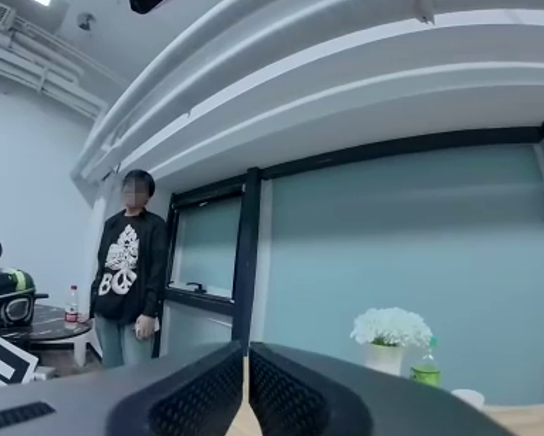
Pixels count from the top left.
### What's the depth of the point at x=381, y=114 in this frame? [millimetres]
About 842 millimetres from the camera.

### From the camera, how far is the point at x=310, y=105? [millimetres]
Approximately 960 millimetres.

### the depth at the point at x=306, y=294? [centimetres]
About 105.5 centimetres.

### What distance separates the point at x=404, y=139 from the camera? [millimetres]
Estimated at 968 millimetres.

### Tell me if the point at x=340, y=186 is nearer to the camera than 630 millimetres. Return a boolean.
false

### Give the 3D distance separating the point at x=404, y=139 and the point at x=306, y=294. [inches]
About 36.3 inches.

